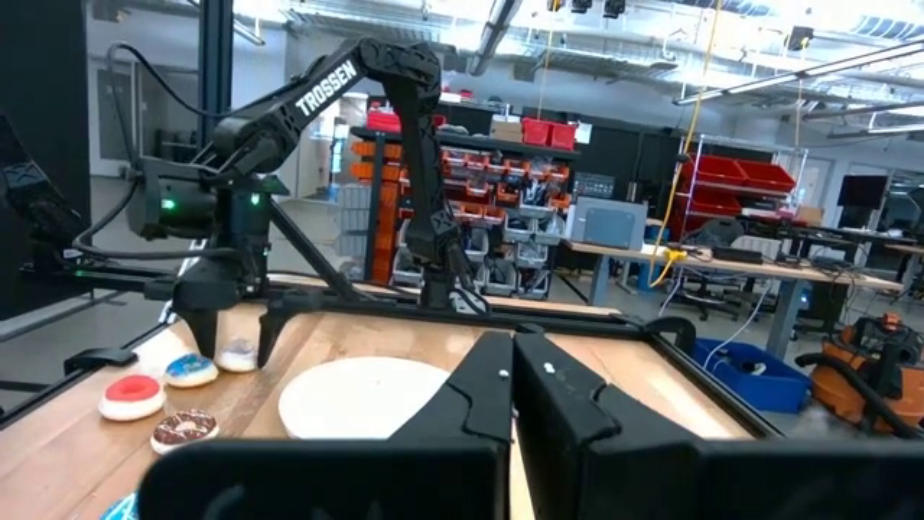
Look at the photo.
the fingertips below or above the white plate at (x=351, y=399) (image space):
above
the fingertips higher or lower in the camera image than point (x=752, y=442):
higher
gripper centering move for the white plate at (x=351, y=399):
0.132 meters to the left, 0.253 meters down
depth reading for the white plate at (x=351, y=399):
0.493 meters
